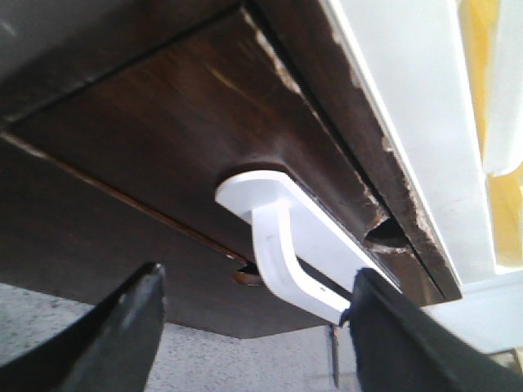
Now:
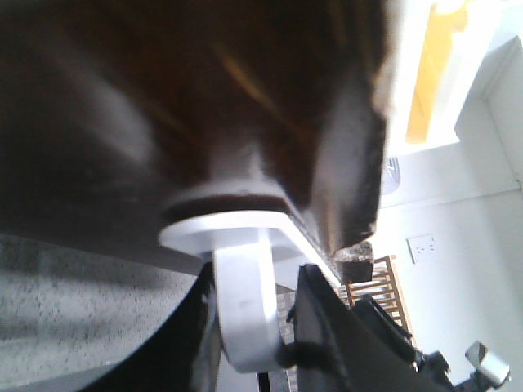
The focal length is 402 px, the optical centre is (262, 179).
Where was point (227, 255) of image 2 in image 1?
moved
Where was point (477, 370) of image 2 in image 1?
out of view
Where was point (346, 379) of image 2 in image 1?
on the gripper
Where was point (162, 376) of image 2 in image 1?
on the gripper
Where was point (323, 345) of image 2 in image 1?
on the gripper
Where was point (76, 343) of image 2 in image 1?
out of view
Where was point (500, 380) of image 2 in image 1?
out of view
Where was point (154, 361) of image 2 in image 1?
on the gripper
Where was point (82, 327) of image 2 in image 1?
out of view
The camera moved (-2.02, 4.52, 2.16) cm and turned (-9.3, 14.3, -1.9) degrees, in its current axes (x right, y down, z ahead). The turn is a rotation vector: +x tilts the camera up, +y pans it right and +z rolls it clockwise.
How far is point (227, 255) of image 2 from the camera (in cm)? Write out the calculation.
Same point in image 1: it moved, so can't triangulate
Depth: about 10.2 cm
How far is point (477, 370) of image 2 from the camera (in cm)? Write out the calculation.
Same point in image 1: out of view, so can't triangulate
Depth: about 41.6 cm
